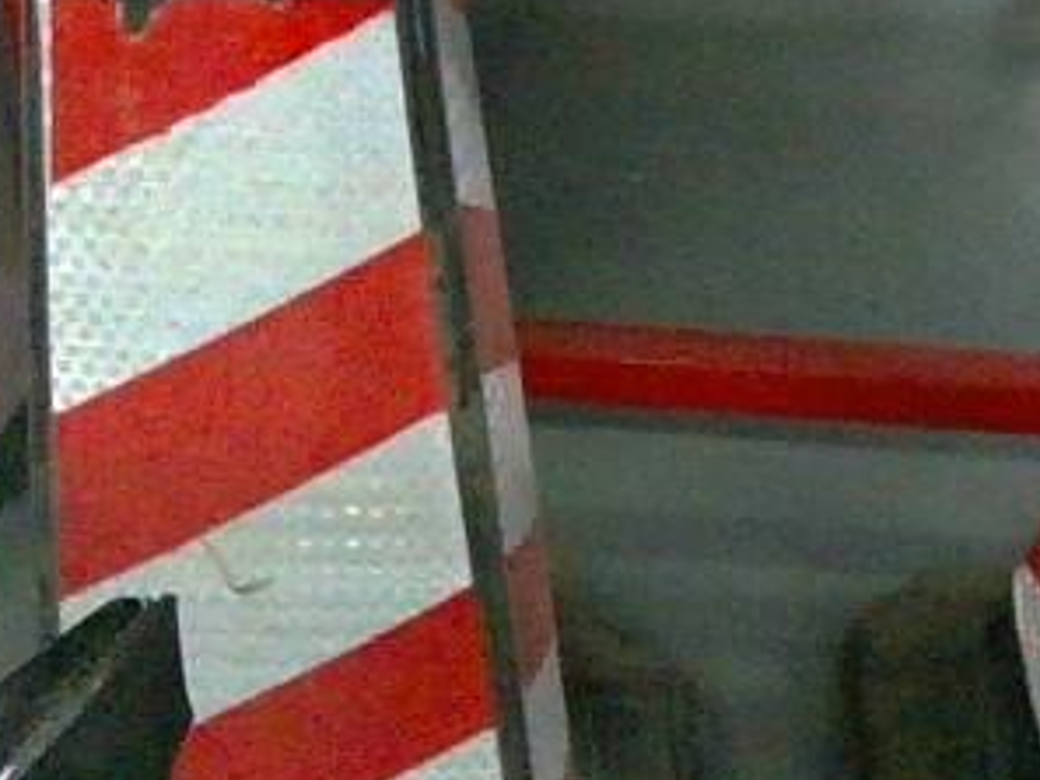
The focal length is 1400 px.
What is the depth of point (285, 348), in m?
0.423
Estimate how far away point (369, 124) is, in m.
0.398
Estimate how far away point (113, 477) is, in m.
0.436
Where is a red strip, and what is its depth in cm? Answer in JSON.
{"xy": [218, 431], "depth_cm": 43.3}
